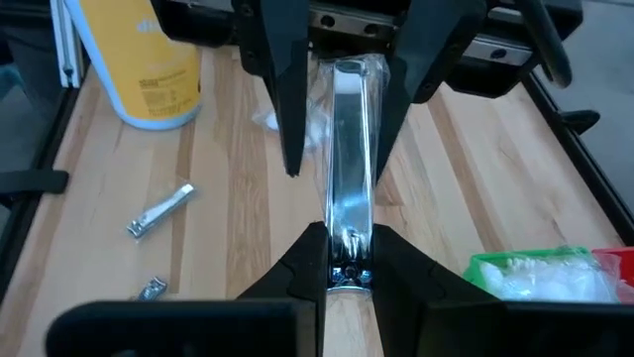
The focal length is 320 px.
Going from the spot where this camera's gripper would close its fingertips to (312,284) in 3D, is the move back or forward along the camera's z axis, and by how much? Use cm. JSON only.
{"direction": "back", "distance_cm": 4.4}

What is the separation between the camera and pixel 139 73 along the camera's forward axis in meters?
0.327

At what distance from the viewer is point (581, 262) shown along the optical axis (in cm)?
30.5

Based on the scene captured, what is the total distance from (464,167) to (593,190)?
0.214m

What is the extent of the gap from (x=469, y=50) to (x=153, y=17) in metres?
0.274

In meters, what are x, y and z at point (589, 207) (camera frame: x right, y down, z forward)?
(0.403, 0.042, 0.474)

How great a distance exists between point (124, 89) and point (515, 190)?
0.519m

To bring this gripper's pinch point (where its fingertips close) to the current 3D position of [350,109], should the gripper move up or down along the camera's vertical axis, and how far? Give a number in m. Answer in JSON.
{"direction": "up", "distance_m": 0.042}

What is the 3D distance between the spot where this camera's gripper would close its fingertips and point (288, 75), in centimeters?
5.9

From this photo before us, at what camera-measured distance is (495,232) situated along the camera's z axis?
16.40 inches

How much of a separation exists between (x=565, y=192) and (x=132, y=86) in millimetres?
596

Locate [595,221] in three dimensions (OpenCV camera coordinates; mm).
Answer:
(401, 60, 461)

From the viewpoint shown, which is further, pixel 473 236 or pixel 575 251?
pixel 473 236

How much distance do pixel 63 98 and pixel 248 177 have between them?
0.251 m

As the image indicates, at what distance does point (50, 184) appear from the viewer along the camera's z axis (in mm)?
331

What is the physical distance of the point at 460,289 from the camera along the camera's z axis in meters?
0.063

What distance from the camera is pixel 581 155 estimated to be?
51.1 cm

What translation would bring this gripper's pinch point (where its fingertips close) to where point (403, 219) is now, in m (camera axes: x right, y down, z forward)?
(0.096, 0.031, 0.292)

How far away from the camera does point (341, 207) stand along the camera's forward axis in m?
0.099

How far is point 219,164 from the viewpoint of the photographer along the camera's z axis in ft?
1.286

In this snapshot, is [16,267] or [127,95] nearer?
[16,267]

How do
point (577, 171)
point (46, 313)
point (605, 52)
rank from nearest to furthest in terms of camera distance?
1. point (46, 313)
2. point (577, 171)
3. point (605, 52)

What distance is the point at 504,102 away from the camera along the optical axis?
57.0cm

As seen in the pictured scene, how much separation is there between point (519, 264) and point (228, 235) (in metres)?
0.302

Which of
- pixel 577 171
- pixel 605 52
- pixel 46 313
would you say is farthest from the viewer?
pixel 605 52

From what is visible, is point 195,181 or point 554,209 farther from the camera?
point 554,209

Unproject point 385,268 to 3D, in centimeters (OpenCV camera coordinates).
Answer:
(1.7, 2.2, 7.9)
